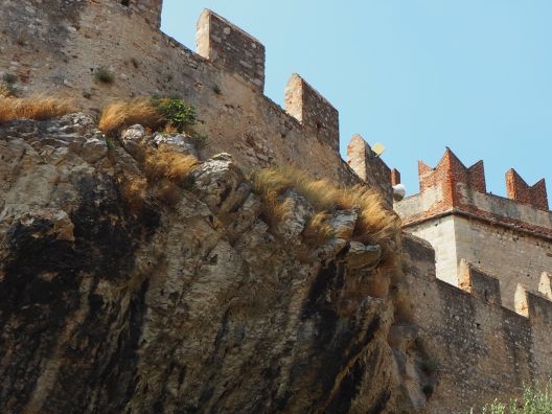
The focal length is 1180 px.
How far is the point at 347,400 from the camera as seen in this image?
45.3 feet

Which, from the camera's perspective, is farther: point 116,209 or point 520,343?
point 520,343

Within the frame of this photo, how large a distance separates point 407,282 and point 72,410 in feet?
21.5

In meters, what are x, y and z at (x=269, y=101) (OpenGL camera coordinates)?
(-0.09, 1.44, -16.24)

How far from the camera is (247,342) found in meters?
13.1

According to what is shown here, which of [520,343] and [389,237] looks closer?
[389,237]

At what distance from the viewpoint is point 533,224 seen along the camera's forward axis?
2562 centimetres

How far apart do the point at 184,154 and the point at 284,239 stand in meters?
1.49

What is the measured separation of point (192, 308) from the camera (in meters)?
12.7

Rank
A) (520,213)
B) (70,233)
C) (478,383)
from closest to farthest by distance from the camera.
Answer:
(70,233), (478,383), (520,213)

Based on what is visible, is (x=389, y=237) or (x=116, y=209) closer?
(x=116, y=209)

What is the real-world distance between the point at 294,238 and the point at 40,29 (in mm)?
4034

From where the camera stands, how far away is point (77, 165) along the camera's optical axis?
12.5m

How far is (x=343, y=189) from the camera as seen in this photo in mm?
15621

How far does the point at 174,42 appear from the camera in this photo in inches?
612

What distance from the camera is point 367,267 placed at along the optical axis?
46.7 feet

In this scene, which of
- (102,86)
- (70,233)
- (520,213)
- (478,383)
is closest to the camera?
(70,233)

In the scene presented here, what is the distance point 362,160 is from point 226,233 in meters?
5.97

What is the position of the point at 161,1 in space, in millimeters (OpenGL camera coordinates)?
(-1499, 2702, -15723)

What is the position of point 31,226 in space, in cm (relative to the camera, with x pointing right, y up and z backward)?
(-241, -19, -1193)

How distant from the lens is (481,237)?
24.7 m

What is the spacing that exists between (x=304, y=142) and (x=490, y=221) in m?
9.45

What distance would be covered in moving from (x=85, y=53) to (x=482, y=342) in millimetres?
7583
